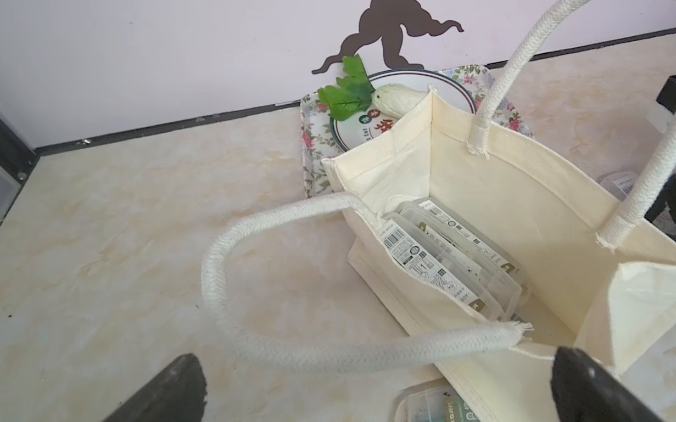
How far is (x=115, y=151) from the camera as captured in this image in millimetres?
558

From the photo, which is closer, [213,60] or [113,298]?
[113,298]

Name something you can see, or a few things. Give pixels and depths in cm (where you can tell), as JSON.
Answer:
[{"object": "cream canvas bag", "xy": [525, 206], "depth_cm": 29.3}, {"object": "toy radish", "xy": [397, 112]}]

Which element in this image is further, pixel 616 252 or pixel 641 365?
pixel 641 365

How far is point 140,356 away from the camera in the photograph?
37.8 centimetres

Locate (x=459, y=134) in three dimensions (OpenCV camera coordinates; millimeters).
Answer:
(105, -63, 304)

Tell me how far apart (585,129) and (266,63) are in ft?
1.528

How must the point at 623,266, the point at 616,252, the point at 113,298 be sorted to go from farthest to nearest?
the point at 113,298
the point at 616,252
the point at 623,266

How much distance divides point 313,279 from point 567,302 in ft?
0.774

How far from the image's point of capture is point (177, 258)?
43.5 centimetres

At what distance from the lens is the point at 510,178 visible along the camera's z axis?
0.959 ft

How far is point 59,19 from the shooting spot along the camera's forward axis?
483mm

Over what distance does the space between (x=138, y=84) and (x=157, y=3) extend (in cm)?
12.3

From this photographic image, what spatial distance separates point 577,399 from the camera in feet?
0.280

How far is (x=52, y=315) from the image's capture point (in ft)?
1.368

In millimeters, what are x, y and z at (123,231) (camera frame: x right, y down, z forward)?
(-251, 20, 468)

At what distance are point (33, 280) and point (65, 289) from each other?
0.044 meters

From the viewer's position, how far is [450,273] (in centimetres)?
30.0
